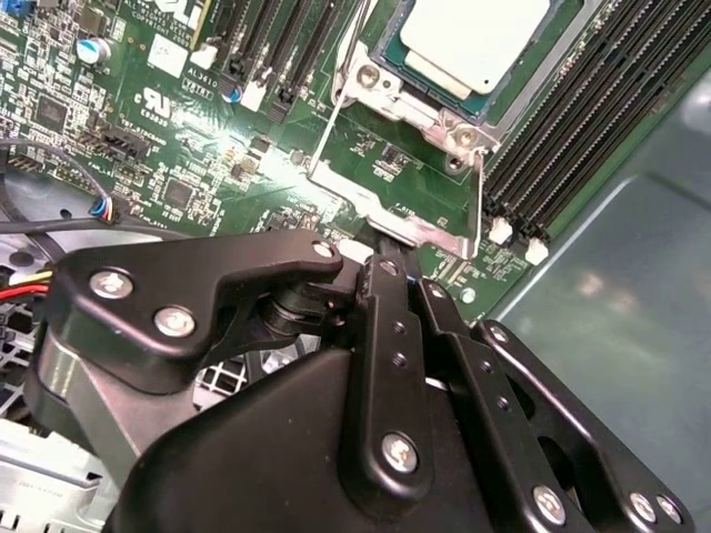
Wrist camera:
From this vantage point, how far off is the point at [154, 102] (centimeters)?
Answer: 18.0 centimeters.
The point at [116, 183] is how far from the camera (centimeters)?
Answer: 19.7 centimeters.
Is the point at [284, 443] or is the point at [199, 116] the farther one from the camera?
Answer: The point at [199, 116].
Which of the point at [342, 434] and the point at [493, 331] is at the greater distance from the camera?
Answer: The point at [493, 331].
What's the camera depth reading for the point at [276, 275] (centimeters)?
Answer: 9.8 centimeters.
